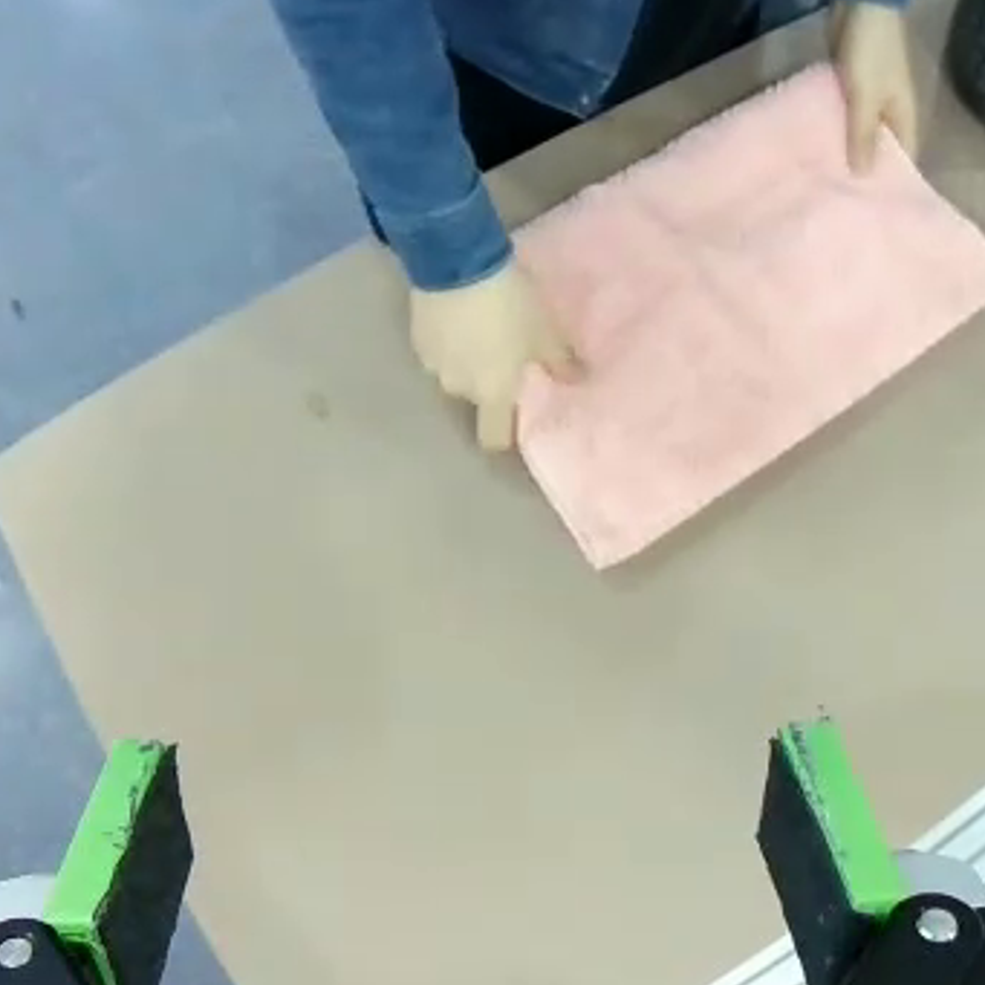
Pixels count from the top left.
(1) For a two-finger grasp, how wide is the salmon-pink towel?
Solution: 0.235 metres.
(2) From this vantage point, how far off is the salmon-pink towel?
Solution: 0.749 metres.
